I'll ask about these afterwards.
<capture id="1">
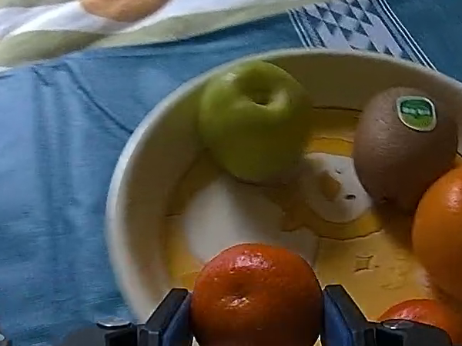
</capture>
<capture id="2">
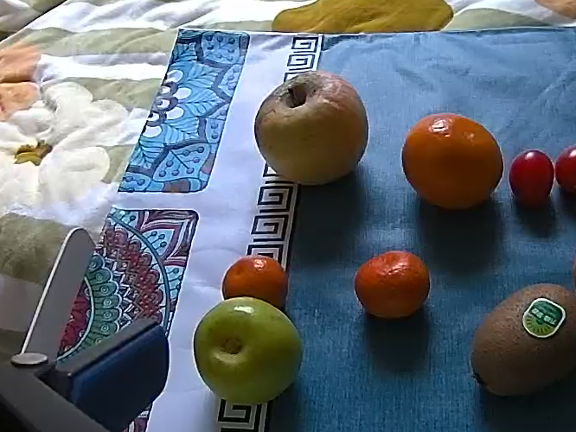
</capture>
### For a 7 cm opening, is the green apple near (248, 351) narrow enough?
yes

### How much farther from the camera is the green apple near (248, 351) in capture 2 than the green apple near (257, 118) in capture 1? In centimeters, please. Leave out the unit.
4.8

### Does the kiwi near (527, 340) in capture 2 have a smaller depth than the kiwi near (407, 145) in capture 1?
no

